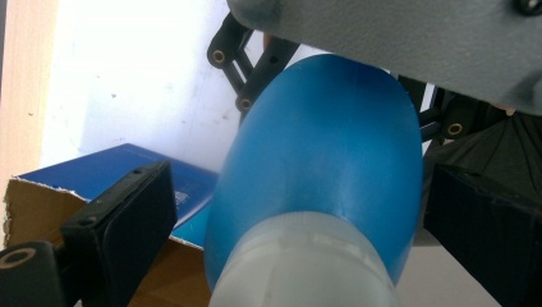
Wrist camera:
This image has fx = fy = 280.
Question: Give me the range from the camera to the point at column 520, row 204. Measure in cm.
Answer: ~6.6cm

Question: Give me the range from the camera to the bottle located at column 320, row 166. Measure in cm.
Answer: ~7.5cm

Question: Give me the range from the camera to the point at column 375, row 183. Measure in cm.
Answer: ~7.6cm

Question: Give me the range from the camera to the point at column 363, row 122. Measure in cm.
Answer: ~8.1cm

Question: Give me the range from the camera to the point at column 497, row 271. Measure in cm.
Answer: ~7.0cm

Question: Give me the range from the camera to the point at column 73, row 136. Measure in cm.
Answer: ~39.7cm

